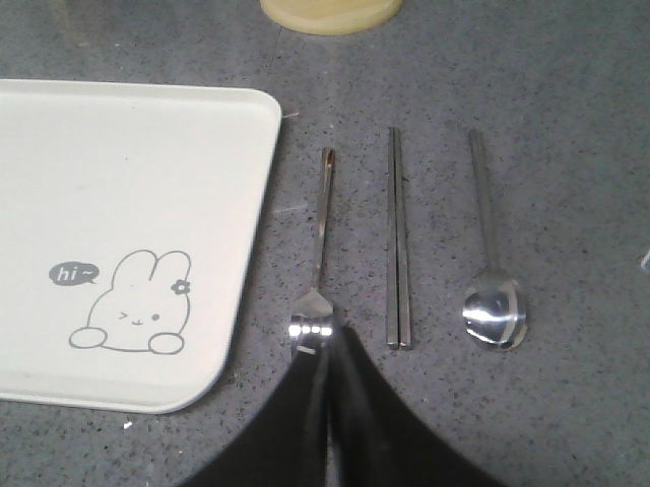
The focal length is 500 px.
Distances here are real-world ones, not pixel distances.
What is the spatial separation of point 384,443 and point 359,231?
0.27 m

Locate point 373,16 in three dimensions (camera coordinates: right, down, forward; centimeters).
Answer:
(5.0, -20.8, 48.7)

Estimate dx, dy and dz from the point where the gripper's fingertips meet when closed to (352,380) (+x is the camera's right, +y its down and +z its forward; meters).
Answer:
(0.002, -0.006, -0.028)

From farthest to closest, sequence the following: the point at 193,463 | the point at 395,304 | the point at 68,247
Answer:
the point at 68,247
the point at 395,304
the point at 193,463

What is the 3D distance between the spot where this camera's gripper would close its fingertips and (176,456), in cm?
17.7

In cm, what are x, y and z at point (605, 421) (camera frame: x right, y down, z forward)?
(14.4, 9.7, 25.6)

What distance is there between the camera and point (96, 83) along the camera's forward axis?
42.3 centimetres

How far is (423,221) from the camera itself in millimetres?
339

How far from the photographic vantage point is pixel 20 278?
0.32m

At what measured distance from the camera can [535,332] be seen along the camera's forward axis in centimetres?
28.7

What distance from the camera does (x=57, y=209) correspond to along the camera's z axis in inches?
13.93

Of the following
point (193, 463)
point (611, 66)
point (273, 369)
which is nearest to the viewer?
point (193, 463)

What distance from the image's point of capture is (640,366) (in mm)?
273

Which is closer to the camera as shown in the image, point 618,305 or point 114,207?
point 618,305

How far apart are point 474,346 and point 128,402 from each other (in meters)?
0.19

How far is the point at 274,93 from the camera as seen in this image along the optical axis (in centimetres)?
43.0

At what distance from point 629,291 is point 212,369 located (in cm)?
24.7

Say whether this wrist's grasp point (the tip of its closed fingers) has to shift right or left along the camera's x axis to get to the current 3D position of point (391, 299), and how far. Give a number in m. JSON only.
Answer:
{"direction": "right", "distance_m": 0.039}

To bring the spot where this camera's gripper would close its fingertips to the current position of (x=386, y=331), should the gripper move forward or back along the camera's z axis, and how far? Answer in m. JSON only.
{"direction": "forward", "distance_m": 0.174}

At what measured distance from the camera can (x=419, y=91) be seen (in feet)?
1.40

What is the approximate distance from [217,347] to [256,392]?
3.4cm

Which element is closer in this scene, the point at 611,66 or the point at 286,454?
the point at 286,454

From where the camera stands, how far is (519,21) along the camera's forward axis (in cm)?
48.8

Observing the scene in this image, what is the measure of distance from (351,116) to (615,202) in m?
0.20

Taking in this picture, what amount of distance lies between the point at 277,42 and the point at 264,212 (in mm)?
212

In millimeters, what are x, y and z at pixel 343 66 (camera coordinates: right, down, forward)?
(20, -149, 452)
